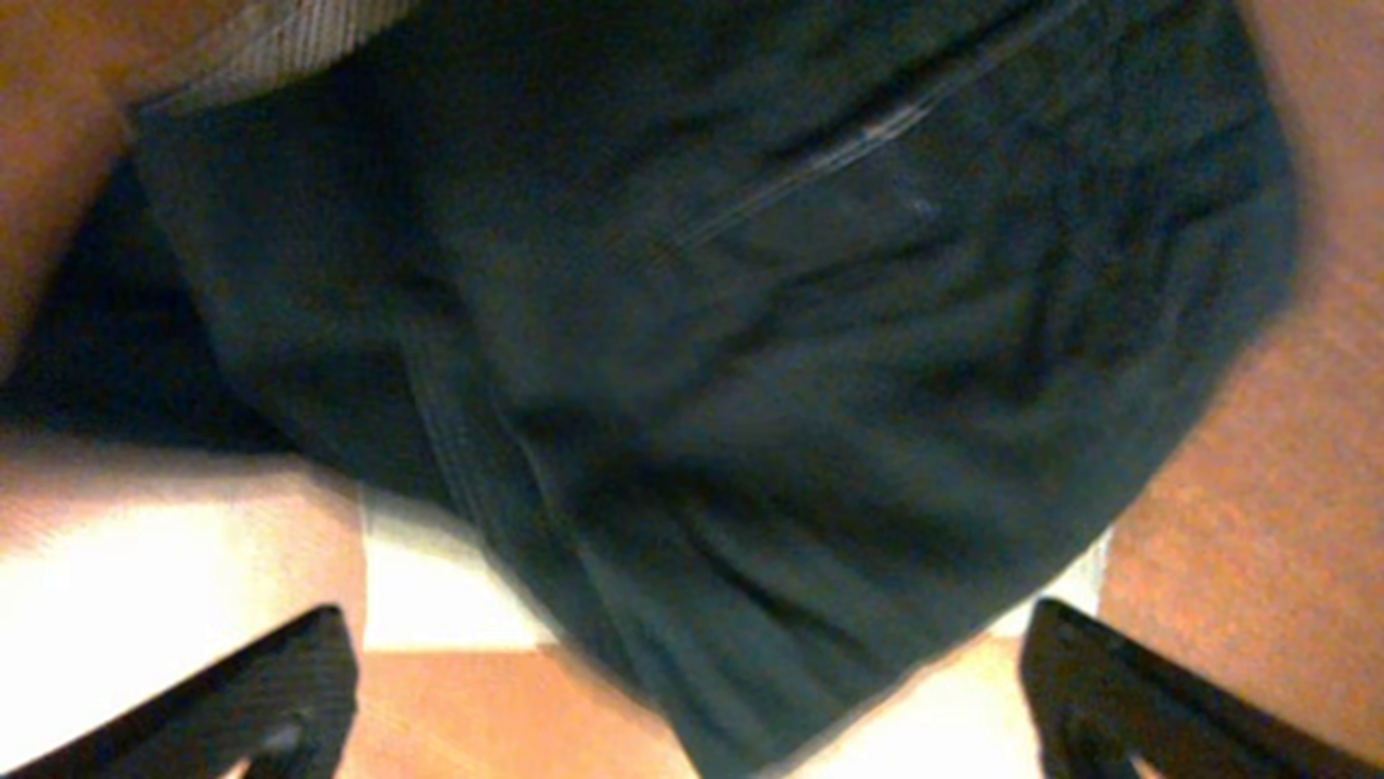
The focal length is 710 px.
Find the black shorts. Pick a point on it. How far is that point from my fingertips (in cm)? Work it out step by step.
Where the fingertips would meet: pixel (687, 640), depth ≈ 9.5 cm
Black shorts: pixel (822, 325), depth ≈ 27.6 cm
Ahead = object depth - fingertip depth = 27.6 - 9.5 = 18.1 cm
Right of the fingertips ≈ 5.1 cm
Down from the fingertips ≈ -5.9 cm
Total distance = √(ahead² + right² + down²) = √(18.1² + 5.1² + (-5.9)²) = 19.7 cm
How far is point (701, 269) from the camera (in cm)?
27.1
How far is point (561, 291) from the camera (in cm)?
27.0
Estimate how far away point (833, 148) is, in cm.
26.7
